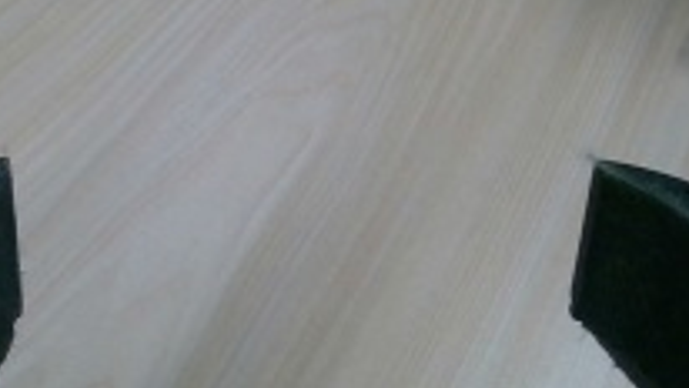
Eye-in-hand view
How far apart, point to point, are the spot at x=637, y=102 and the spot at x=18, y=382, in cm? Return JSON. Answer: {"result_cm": 25.1}
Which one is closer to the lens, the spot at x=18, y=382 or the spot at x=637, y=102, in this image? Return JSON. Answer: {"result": "spot at x=18, y=382"}
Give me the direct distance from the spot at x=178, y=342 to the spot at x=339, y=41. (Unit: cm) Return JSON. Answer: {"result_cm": 13.9}
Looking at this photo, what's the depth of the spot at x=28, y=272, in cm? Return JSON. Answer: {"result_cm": 22.7}
